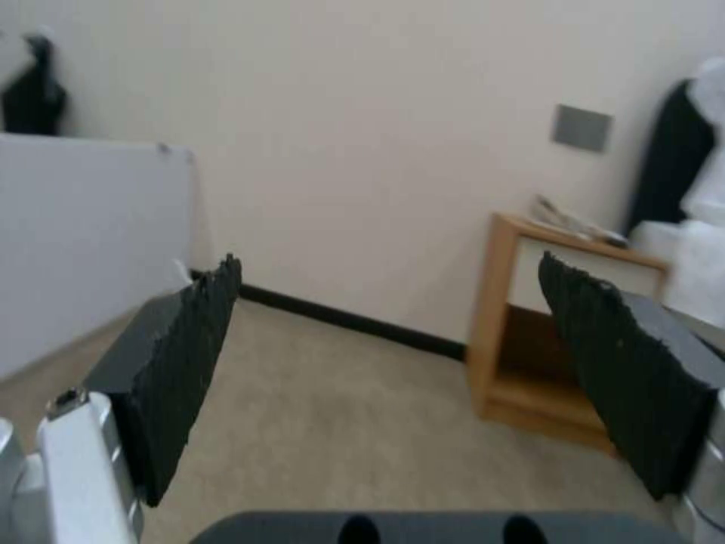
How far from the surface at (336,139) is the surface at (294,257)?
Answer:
0.36 m
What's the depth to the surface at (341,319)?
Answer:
1.41 m
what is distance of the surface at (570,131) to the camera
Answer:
1.20 m
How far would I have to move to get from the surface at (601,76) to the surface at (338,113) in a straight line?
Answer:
0.85 m
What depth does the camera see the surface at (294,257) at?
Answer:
1.39 m
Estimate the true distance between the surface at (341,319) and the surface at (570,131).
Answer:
0.92 m
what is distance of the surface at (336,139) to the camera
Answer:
1.29 m
